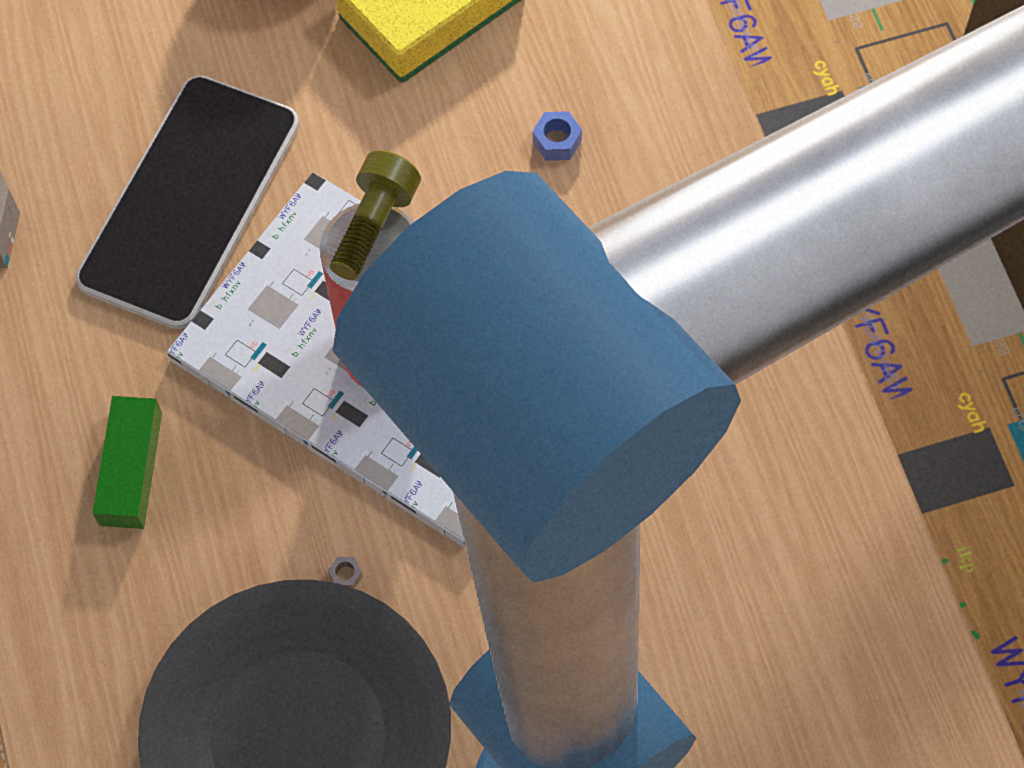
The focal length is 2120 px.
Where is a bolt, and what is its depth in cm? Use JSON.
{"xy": [370, 216], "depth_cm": 105.9}
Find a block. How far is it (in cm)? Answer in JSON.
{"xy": [127, 462], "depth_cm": 116.8}
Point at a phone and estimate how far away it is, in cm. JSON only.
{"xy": [188, 202], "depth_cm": 124.8}
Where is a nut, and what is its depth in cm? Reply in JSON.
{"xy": [345, 563], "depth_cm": 115.8}
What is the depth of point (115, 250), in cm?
123.5
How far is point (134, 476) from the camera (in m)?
1.164
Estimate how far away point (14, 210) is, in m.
1.243
